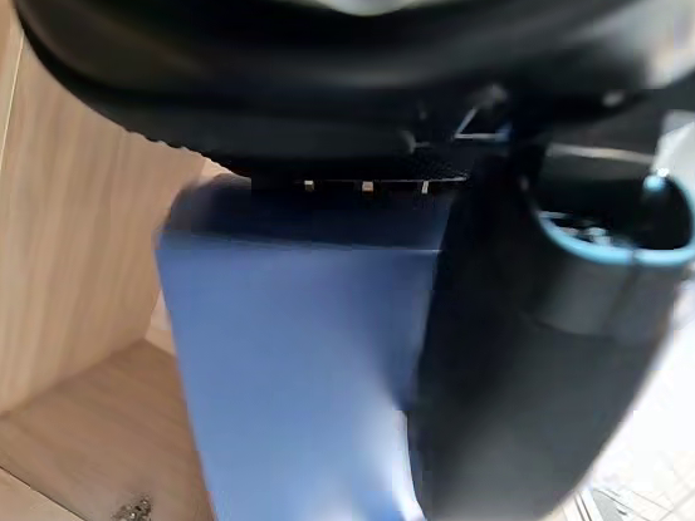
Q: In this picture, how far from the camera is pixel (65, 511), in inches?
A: ~19.5 in
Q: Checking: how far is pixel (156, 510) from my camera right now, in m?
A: ~0.540 m
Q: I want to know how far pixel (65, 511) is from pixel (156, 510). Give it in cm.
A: ~11.0 cm
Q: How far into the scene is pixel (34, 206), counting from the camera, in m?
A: ~0.459 m
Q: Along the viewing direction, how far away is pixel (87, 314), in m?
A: ~0.632 m
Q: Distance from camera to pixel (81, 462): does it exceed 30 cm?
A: yes
